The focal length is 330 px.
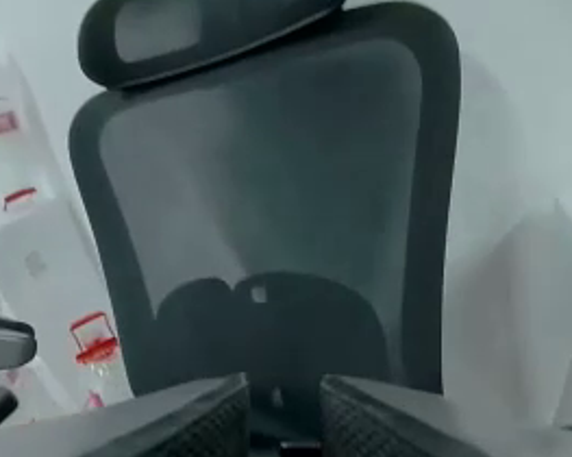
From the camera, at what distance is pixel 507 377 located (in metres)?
0.47

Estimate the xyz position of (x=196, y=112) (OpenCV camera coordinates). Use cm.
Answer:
(-11.7, -15.2, 40.7)

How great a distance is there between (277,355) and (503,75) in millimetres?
441

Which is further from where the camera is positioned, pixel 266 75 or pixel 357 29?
pixel 266 75

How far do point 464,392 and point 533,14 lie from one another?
0.61m

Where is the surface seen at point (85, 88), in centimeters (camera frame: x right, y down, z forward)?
(-45.6, -31.9, 64.5)

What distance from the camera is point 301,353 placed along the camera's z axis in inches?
15.26

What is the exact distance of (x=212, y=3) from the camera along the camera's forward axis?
14.27 inches

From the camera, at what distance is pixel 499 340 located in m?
0.46

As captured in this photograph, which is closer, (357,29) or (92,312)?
(357,29)

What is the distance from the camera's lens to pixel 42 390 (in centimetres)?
82.1

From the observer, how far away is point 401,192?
33.3cm

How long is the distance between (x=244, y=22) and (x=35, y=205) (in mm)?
840

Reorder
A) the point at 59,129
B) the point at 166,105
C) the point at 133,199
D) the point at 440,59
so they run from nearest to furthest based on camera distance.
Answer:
1. the point at 440,59
2. the point at 166,105
3. the point at 133,199
4. the point at 59,129

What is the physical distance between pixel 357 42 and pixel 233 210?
0.24m

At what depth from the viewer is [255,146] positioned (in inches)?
15.30

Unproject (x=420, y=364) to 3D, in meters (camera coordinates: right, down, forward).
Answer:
(0.153, 0.155, 0.342)

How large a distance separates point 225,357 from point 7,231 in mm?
751

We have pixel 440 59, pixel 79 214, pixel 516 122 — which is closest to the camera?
pixel 440 59

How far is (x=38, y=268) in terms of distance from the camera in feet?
2.61

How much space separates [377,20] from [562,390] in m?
0.57

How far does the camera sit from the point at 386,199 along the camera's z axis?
1.116 feet

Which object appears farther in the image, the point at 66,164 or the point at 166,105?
the point at 66,164
